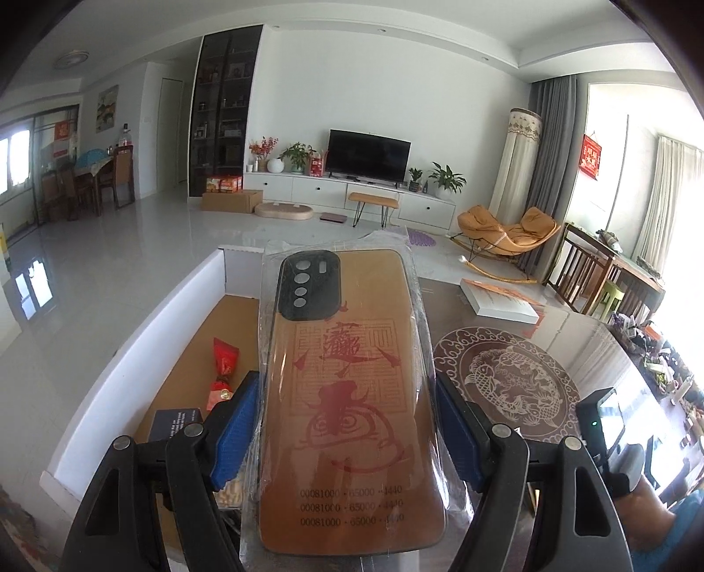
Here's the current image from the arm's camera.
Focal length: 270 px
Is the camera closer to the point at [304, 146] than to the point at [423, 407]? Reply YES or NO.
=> NO
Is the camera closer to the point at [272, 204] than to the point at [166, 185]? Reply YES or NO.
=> YES
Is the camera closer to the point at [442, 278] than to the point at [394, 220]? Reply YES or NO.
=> YES
